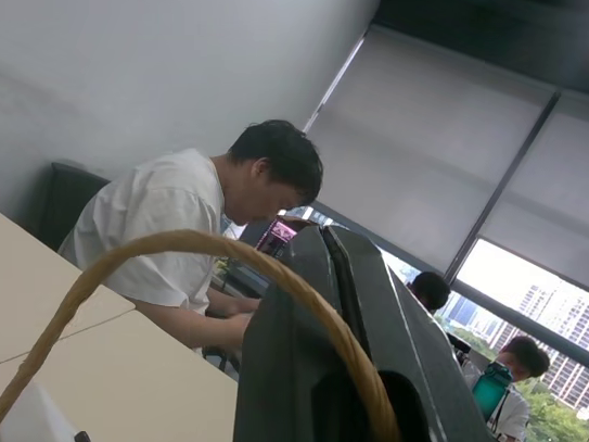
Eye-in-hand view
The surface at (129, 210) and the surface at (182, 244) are seventy-five centimetres apart.
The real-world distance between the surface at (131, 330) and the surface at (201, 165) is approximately thirty-seven centimetres.
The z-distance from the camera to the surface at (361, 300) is seven centimetres.
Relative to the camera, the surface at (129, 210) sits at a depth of seventy-seven centimetres.
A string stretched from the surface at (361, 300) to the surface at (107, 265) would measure five centimetres.
